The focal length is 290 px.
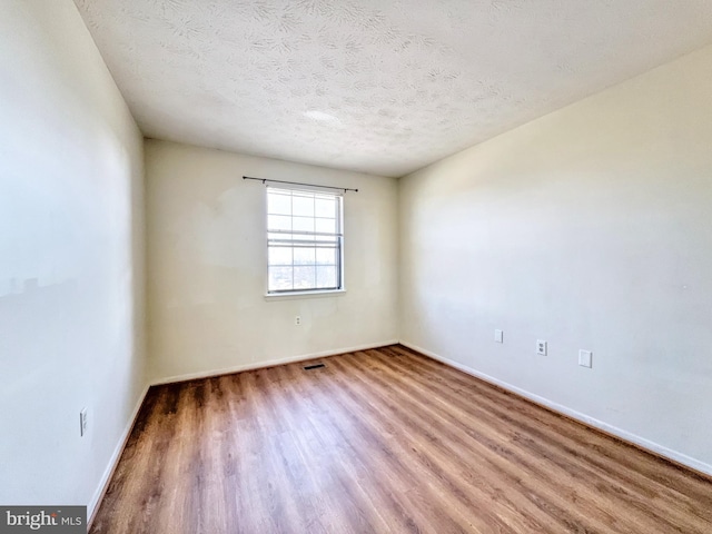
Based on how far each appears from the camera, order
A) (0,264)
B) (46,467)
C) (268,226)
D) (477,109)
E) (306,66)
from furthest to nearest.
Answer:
(268,226), (477,109), (306,66), (46,467), (0,264)

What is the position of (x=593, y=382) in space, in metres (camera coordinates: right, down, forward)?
(1.79, 0.87, 2.20)

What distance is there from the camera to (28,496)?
96 cm

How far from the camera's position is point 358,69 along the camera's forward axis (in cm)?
185

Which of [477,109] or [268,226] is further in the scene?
[268,226]

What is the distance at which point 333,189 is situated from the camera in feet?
12.6

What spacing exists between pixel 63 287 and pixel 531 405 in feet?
10.6

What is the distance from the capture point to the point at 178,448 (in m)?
1.94

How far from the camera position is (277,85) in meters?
2.00

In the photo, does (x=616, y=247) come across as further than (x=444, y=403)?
No

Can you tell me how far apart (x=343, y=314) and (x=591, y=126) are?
313cm

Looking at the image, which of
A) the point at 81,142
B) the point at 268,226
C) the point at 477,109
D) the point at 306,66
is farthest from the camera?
the point at 268,226

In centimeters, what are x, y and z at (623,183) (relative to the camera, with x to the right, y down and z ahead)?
(188, -59, 204)

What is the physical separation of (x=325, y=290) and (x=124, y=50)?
111 inches

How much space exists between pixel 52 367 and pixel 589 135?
134 inches

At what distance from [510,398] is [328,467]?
1788mm

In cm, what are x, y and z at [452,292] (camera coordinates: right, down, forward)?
(115, 30, 347)

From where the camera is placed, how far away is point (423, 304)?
3.92m

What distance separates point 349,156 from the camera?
134 inches

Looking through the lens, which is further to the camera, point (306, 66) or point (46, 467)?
point (306, 66)

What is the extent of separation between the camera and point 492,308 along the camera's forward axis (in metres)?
2.98

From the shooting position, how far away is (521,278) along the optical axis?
2.70 m

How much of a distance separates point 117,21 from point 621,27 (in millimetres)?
2605
